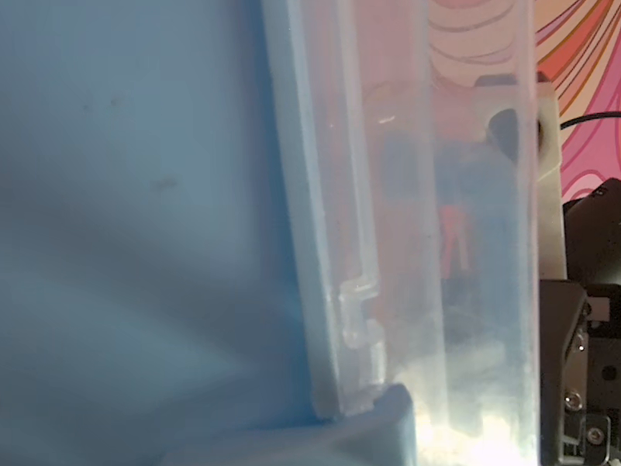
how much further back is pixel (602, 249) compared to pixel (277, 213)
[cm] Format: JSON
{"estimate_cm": 17.6}
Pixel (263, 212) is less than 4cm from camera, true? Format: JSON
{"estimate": false}
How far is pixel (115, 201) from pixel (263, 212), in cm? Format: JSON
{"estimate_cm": 2.3}
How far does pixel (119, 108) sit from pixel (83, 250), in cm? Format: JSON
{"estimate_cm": 2.1}
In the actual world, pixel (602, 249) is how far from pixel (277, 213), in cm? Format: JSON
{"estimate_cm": 23.6}
